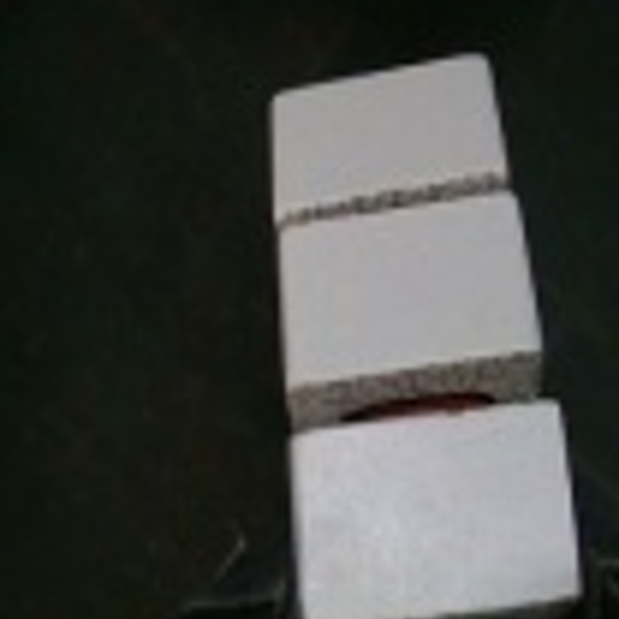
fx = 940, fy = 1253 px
nearer the camera? point (x=217, y=496) or point (x=514, y=592)
A) point (x=514, y=592)
B) point (x=217, y=496)
=> A
For this image, determine the depth of point (x=86, y=270).
A) 0.098 metres
B) 0.152 metres
C) 0.236 metres
=> C
quick q: point (x=151, y=354) under 0.16 metres from the cam?
A) Yes
B) No
=> B
Along the viewing direction, how far away is point (x=556, y=32)?
A) 0.056 metres
B) 0.239 metres
C) 0.027 metres
D) 0.116 metres
=> B
Camera distance of point (x=32, y=342)?
A) 0.234 metres
B) 0.447 metres
=> A
What's the depth of point (x=163, y=235) in this frame?
A) 0.237 metres
B) 0.107 metres
C) 0.159 metres
=> A
